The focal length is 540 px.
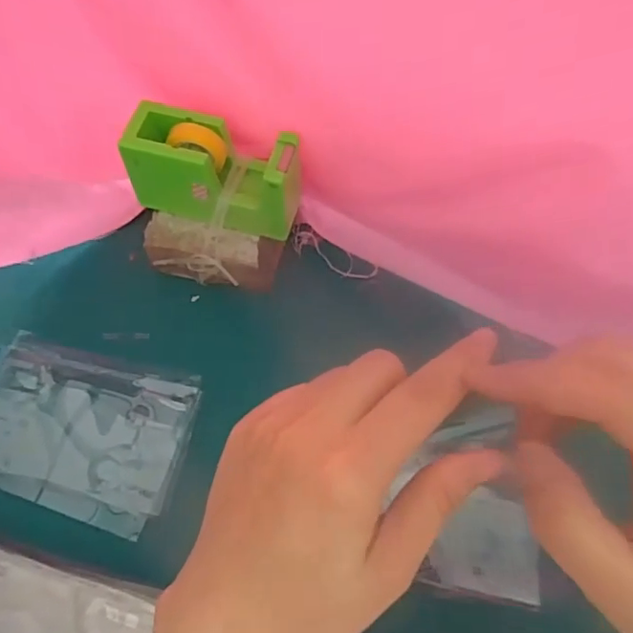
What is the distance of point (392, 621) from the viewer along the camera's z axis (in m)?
0.40

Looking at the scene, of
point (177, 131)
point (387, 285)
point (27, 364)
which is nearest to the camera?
point (177, 131)

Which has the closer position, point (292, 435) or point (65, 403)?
point (292, 435)

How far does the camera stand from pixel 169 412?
420mm

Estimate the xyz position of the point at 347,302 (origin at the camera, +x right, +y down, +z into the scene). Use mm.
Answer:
(28, -13, 494)

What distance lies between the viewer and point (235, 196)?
41.3cm

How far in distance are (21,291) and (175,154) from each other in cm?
19.9

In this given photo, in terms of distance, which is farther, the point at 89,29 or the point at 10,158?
the point at 10,158

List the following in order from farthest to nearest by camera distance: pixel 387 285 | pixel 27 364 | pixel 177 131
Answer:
pixel 387 285 → pixel 27 364 → pixel 177 131

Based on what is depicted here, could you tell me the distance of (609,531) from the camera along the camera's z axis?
0.17 metres

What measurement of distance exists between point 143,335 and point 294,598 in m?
0.34

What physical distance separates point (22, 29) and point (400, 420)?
0.42 m

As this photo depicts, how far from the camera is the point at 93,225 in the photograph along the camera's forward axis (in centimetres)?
49.2

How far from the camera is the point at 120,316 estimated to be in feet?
1.53

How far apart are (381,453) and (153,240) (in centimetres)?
32.7

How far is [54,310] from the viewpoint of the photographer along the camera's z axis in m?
0.46

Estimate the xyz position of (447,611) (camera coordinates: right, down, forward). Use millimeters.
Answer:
(91, 206, 393)

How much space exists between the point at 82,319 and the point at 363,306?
24.8 centimetres

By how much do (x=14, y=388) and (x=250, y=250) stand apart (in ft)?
0.72

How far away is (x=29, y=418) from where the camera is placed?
416 millimetres

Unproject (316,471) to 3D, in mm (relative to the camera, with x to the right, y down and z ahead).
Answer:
(0, 48, 170)

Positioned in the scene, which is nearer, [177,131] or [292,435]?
[292,435]

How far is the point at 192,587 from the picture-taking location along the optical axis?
192 millimetres
